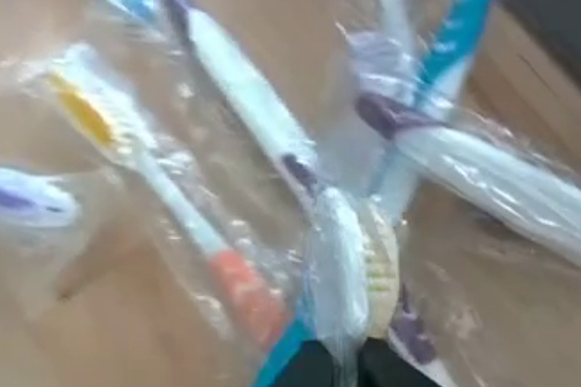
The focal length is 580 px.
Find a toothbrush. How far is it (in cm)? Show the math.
Position in the image: (102, 113)
Endpoints: (60, 61), (281, 324)
Size in the image = √((281 - 60)² + (324 - 61)²) = 344 px
Physical size ≈ 9.4 cm
Depth = focal length × physical size / size in the image = 580 × 9.4 / 344 = 15.8 cm
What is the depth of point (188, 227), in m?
0.150
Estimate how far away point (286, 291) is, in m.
0.145
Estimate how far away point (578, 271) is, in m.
0.140
